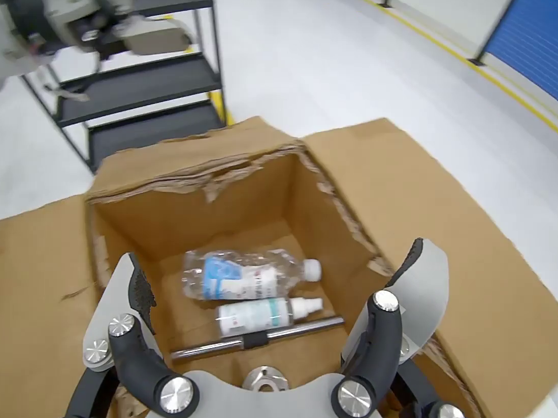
The camera sees the white spray bottle located at (263,313) at a depth of 30.0 centimetres.
The real width of the white spray bottle located at (263,313) is roughly 3.7 centimetres.
The real-world length of the white spray bottle located at (263,313) comes to approximately 13.5 centimetres.
Of the metal rod located at (259,338) and the black shelf rack located at (141,81), the more distant from the viewpoint is the black shelf rack.
The metal rod located at (259,338) and the black shelf rack located at (141,81) sit about 143.6 centimetres from each other.
